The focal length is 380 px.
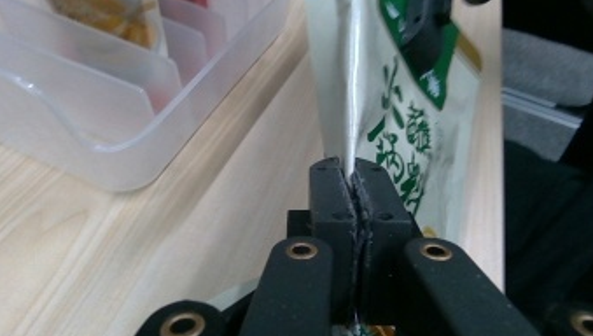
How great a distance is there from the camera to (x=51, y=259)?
0.650 feet

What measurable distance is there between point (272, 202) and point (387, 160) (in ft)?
0.303

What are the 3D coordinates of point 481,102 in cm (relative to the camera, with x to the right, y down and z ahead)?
(15.3, -5.4, 30.5)

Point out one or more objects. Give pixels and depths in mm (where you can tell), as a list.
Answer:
- tray (116, 132): 232 mm
- pouch (396, 121)

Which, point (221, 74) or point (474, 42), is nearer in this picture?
point (221, 74)

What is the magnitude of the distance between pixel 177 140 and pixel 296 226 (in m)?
0.155

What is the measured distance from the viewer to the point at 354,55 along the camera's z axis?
4.63 inches

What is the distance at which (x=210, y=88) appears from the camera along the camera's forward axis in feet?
0.792

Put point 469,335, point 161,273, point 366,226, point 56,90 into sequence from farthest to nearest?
point 56,90 > point 161,273 > point 366,226 > point 469,335

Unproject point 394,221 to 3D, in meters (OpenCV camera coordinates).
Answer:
(0.021, 0.011, 0.079)

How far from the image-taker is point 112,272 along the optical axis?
0.647ft

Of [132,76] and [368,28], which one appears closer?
[368,28]

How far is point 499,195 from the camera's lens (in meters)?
0.250

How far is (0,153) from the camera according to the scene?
0.766 feet

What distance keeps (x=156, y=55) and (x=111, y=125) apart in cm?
5.4

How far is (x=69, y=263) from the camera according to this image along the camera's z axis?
0.198m

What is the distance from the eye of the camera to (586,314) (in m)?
0.056

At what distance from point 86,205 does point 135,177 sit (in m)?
0.035
